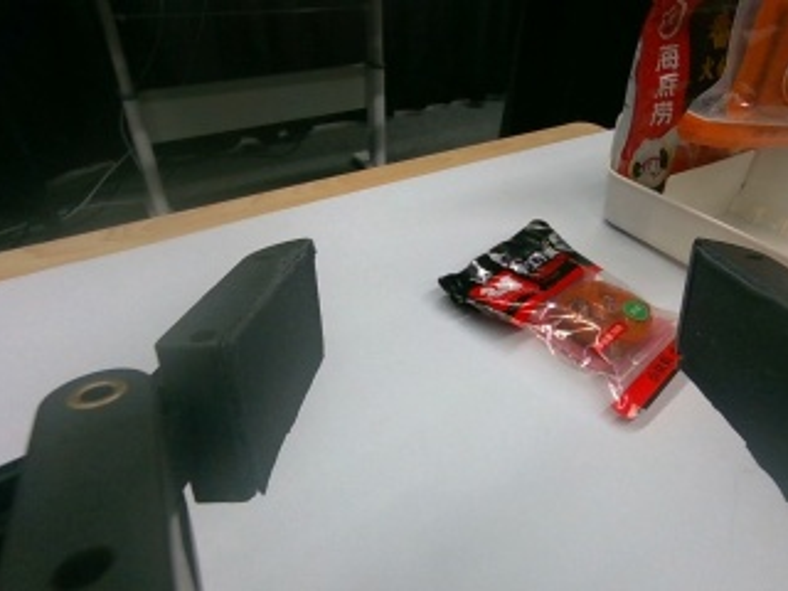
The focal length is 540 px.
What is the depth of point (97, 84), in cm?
168.9
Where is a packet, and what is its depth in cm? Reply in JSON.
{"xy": [574, 313], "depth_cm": 33.7}
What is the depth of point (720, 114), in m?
0.331
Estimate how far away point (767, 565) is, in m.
0.235
